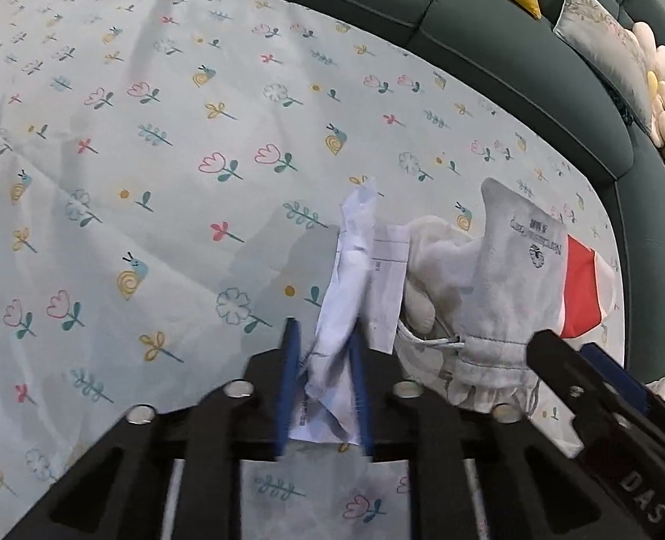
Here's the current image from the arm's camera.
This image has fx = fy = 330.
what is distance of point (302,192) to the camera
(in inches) 6.7 inches
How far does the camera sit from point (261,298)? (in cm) 14.9 centimeters
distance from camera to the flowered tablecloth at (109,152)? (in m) 0.140 meters
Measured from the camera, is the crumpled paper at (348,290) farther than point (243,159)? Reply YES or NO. NO
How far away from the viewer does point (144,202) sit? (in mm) 141 millimeters
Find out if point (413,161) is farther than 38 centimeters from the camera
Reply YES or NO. NO
